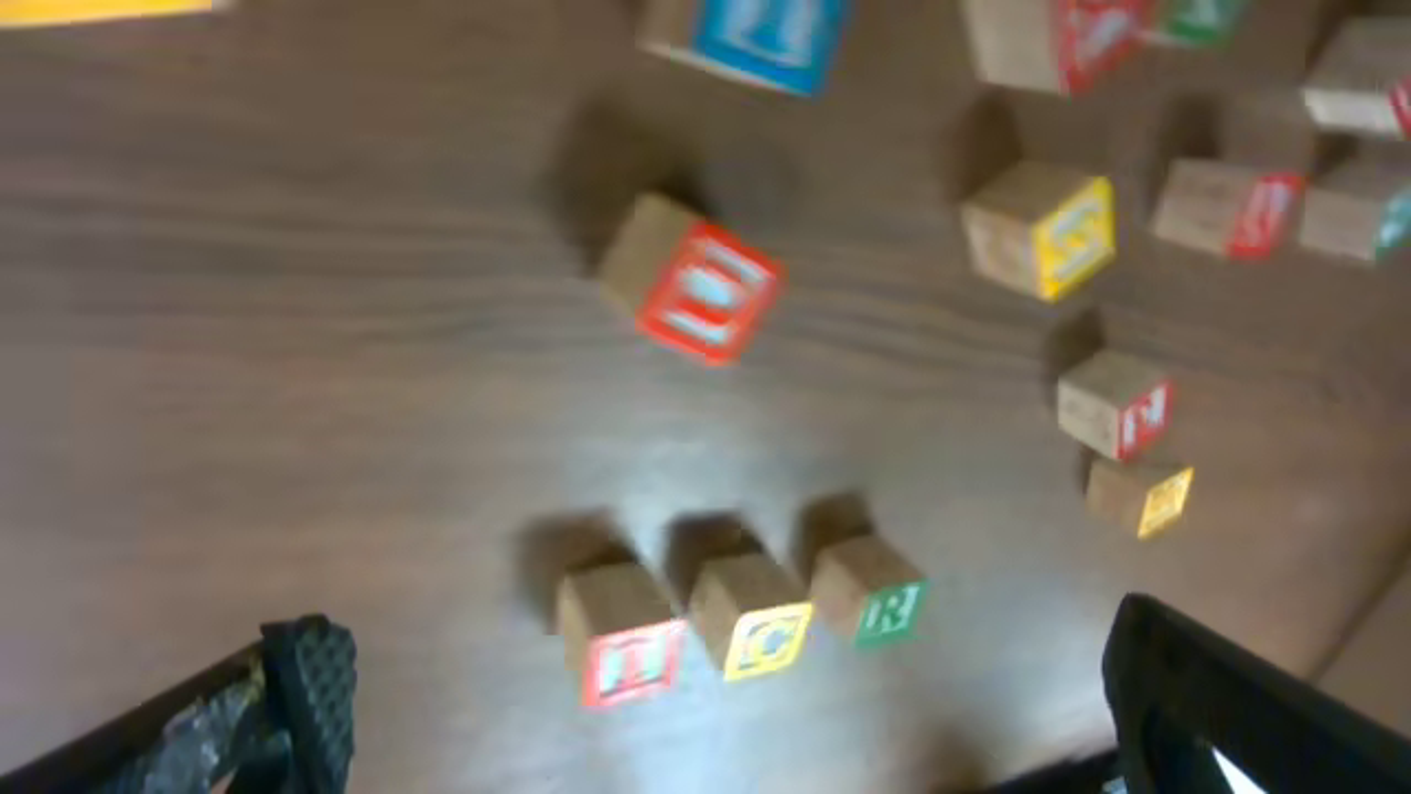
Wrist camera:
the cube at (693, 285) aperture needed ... 4.2 cm.
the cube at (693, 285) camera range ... 17.1 cm.
